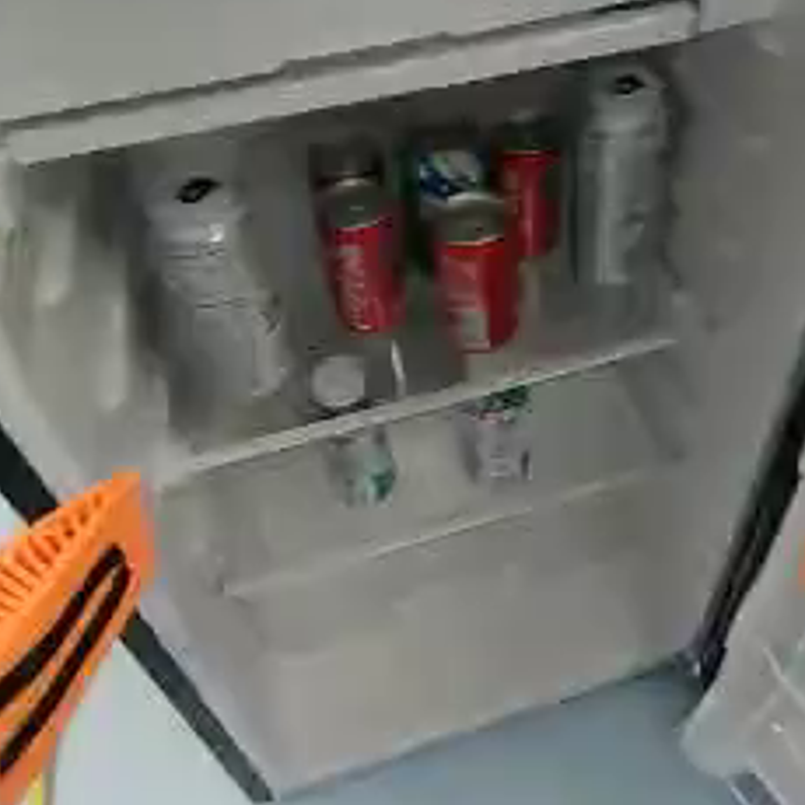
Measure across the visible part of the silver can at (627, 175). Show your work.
True size: about 5.8 cm
Edges: (579, 173), (663, 177)
Size in pixels = sqrt((663 - 579)^2 + (177 - 173)^2) = 84 px
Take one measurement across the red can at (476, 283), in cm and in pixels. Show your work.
True size: about 10.8 cm
Edges: (476, 197), (476, 351)
Size in pixels = 351 - 197 = 154 px
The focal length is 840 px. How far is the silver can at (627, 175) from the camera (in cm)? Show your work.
Depth = focal length * true size / size in pixels = 840 * 5.8 / 84 = 58.0 cm
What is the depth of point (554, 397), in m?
0.726
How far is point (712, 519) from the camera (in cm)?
69.2
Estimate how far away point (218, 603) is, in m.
0.638
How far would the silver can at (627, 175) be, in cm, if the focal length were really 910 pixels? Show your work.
Depth = focal length * true size / size in pixels = 910 * 5.8 / 84 = 62.8 cm
